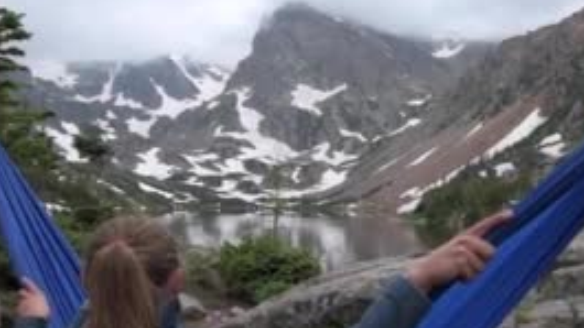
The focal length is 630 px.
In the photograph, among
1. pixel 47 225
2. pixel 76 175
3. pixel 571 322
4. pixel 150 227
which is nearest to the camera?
pixel 150 227

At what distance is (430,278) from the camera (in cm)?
107

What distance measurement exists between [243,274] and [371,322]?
919 centimetres

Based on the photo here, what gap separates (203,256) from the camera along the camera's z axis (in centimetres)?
1114

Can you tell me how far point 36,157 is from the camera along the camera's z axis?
23.3 feet

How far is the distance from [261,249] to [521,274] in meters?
8.59

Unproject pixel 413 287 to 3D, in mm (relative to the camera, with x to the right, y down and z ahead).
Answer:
(208, 212, 1049)

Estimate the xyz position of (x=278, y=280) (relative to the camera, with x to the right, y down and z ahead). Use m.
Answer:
(-0.18, 1.84, 9.79)

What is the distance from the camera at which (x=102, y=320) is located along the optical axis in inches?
50.6

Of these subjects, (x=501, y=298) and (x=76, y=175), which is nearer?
(x=501, y=298)

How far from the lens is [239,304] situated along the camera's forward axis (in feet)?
32.1

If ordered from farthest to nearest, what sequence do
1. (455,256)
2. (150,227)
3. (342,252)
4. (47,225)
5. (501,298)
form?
(342,252)
(47,225)
(501,298)
(150,227)
(455,256)

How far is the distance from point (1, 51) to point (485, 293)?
647 centimetres

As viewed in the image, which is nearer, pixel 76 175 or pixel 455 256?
pixel 455 256

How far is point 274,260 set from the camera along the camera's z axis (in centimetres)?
1010

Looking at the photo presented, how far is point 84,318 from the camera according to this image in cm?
141

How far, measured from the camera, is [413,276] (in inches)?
42.7

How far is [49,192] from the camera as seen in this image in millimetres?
8039

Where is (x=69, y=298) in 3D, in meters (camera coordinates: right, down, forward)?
(-0.92, 0.57, 2.72)

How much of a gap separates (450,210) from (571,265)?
191ft

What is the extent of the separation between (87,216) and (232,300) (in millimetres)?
2679

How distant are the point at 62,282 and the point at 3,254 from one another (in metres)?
4.17

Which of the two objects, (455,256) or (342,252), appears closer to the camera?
(455,256)
